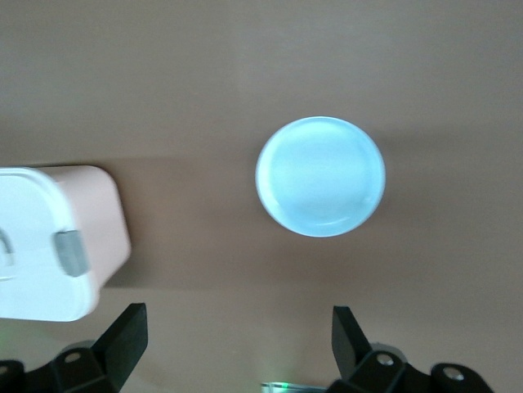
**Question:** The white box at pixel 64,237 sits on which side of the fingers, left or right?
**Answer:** left

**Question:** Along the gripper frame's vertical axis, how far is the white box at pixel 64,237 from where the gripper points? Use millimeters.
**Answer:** 23 down

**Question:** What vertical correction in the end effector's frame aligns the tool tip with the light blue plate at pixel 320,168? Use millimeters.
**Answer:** 67 up

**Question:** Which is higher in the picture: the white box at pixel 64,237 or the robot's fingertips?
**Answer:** the white box at pixel 64,237

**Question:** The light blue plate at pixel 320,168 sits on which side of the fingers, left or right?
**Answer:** right

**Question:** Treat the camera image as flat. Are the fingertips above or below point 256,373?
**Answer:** above

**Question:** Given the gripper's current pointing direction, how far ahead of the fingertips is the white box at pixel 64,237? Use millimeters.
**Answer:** 256

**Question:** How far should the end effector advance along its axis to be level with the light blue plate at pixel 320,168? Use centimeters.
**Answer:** 32

